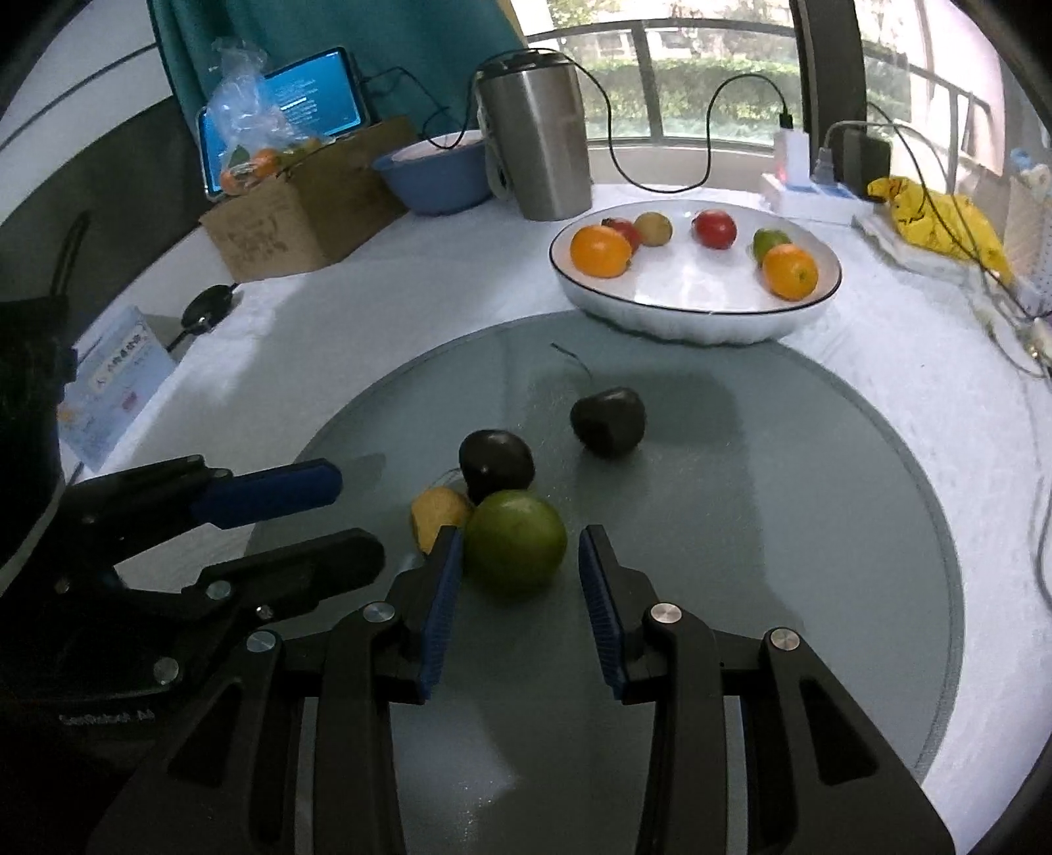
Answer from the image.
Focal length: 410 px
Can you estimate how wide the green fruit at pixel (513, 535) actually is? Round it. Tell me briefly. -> It's about 3 centimeters across.
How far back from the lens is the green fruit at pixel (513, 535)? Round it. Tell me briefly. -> Looks like 11 centimeters.
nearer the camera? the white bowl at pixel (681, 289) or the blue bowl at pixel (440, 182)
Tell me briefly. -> the white bowl
